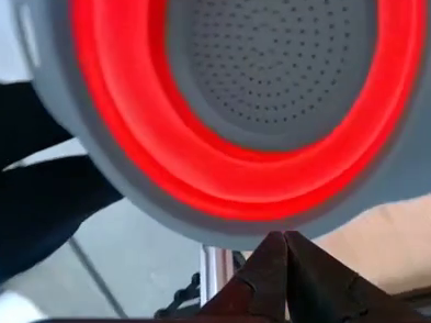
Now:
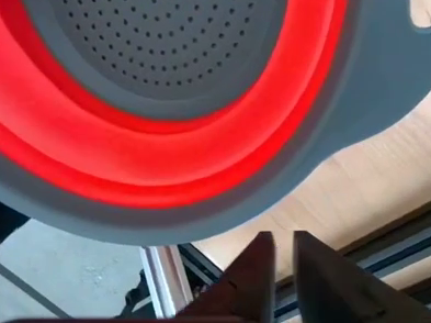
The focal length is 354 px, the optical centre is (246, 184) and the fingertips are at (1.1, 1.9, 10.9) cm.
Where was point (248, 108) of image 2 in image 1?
[319, 153]
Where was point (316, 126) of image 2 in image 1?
[370, 178]
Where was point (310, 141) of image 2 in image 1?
[363, 189]
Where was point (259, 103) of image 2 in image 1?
[328, 150]
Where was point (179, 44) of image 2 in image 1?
[274, 91]
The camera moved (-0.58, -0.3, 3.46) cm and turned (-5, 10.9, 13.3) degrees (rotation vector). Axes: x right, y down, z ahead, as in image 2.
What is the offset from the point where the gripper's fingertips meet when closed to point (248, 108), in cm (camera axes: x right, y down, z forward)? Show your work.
In image 1: (319, 153)
Lens distortion: small
Corrected for the turn = (319, 153) rotated by (5, -10.9, -13.3) degrees = (239, 114)
Parallax in x = 239 − 248 = -9 px, too small to triangulate
Estimated depth ≈ 18.7 cm
Right of the camera = (x − centre x) × depth ÷ focal length = (248 − 246) × 18.7 ÷ 354 = 0.1 cm
Down from the camera = (y − centre y) × depth ÷ focal length = (108 − 184) × 18.7 ÷ 354 = -4.0 cm
From the fingertips = (right, down, depth) − fingertips = (0.1, -4.0, 18.7) − (1.1, 1.9, 10.9) = (-1.0, -5.9, 7.8) cm
Is that point where the fingertips would close? no
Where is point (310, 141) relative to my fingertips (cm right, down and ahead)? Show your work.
In image 1: (363, 189)
Lens distortion: small
Corrected for the turn = (363, 189) rotated by (5, -10.9, -13.3) degrees = (287, 140)
Parallax in x = 287 − 310 = -23 px
Pixels from centre = 287 − 246 = 41 px
Depth = (focal length × move right − pixels from centre × move ahead) ÷ parallax = (354 × (-0.58) − 41 × 3.46) ÷ (-23) = (-205.32 − 141.86) ÷ (-23) = -347.18 ÷ (-23) = 15.1 cm
Right of the camera = (x − centre x) × depth ÷ focal length = (310 − 246) × 15.1 ÷ 354 = 2.7 cm
Down from the camera = (y − centre y) × depth ÷ focal length = (141 − 184) × 15.1 ÷ 354 = -1.8 cm
From the fingertips = (right, down, depth) − fingertips = (2.7, -1.8, 15.1) − (1.1, 1.9, 10.9) = (1.6, -3.7, 4.2) cm
Is that point where the fingertips would close? no
